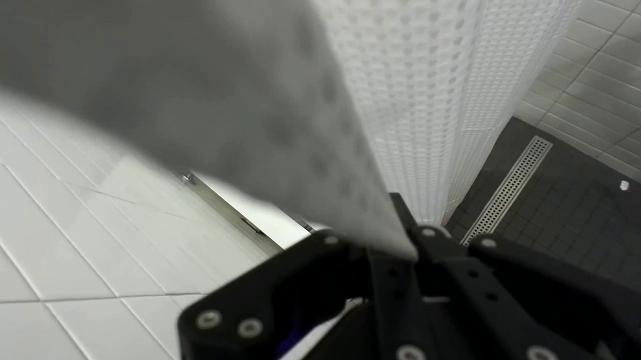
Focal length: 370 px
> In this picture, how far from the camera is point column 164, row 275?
45.6 centimeters
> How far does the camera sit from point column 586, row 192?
140.9 centimeters
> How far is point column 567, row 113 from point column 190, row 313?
154.8 centimeters
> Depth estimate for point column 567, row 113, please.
131.0 centimeters
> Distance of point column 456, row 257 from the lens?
10.8 centimeters
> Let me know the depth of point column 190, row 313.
8.7 centimeters
